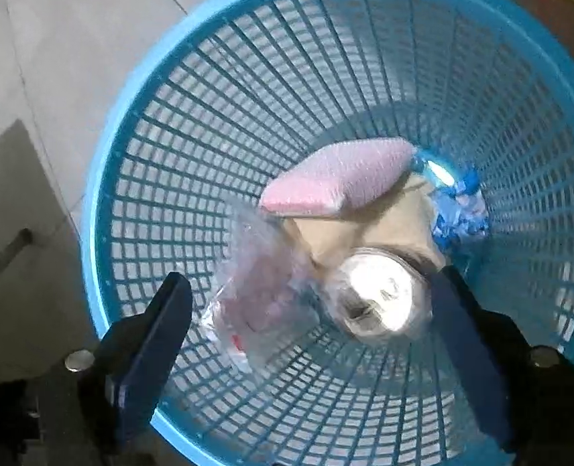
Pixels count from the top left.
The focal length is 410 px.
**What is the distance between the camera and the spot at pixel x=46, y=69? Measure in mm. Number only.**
575

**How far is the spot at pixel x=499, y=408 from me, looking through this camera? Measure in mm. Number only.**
64

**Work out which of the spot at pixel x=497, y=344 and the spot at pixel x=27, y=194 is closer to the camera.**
spot at pixel x=497, y=344

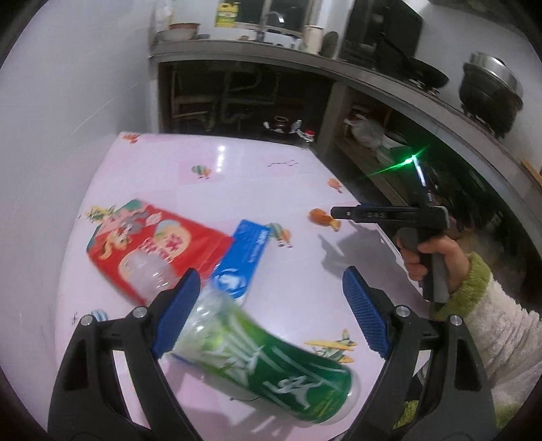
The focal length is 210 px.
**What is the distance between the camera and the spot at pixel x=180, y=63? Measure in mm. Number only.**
1107

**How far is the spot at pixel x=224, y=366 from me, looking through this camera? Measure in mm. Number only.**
122

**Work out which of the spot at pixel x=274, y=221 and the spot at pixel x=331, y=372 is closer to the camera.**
spot at pixel x=331, y=372

